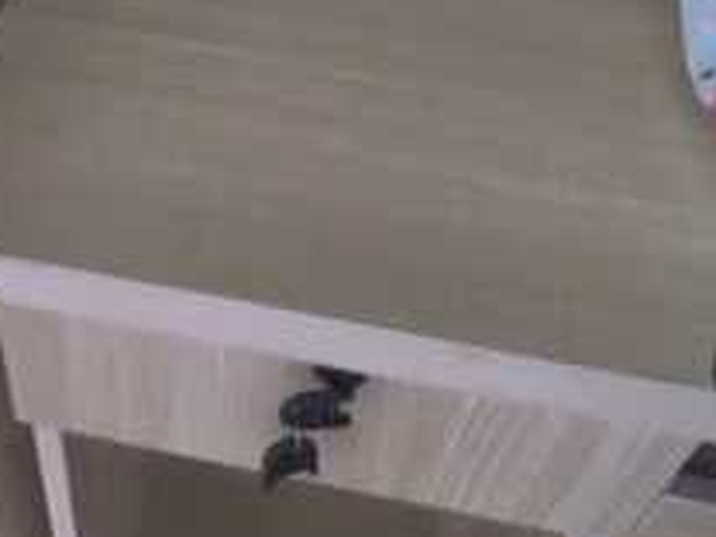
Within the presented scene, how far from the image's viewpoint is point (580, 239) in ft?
1.499

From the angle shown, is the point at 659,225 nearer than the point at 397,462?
Yes

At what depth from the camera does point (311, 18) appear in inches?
20.31

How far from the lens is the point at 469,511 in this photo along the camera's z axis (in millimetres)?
534

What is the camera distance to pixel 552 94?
0.506 metres

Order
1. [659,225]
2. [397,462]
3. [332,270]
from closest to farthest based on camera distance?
1. [332,270]
2. [659,225]
3. [397,462]

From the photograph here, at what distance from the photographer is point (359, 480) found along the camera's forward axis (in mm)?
528

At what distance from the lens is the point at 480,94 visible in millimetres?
500

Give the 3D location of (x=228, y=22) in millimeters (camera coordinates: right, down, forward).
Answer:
(-56, -105, 507)

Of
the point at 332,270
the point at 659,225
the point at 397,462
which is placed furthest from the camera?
the point at 397,462

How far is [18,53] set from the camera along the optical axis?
476 millimetres

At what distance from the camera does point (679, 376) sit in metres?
0.421

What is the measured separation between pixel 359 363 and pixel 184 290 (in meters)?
0.071

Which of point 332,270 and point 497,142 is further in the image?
point 497,142

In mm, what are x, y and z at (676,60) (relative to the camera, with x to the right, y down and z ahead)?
(135, -87, 532)

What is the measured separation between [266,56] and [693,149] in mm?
178

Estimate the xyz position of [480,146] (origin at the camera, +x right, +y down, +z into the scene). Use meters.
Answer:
(0.048, -0.047, 0.481)

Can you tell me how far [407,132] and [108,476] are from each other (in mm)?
363

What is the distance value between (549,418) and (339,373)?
8.9 centimetres

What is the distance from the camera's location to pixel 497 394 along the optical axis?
43.0 centimetres

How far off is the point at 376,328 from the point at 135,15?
0.621 ft

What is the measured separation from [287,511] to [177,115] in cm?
59.2
